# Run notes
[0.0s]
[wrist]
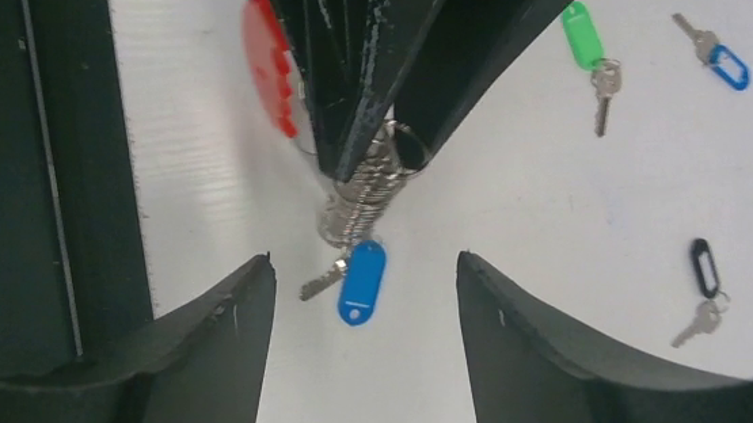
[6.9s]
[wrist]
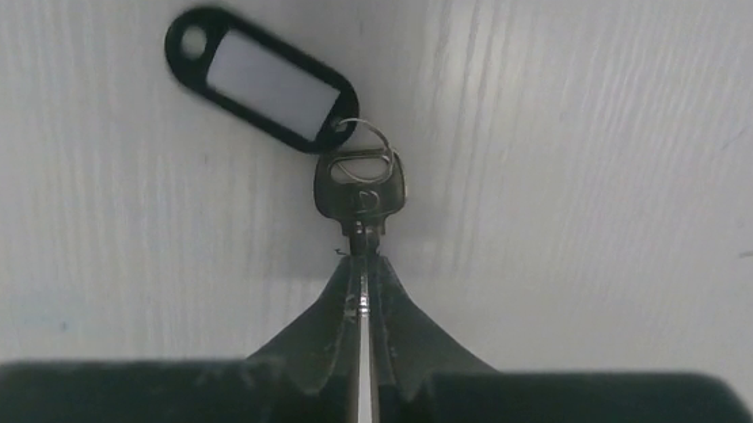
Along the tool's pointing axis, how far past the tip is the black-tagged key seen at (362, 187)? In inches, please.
0.3 inches in the pointing direction.
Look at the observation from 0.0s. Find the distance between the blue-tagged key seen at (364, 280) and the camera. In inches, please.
11.6 inches or so.
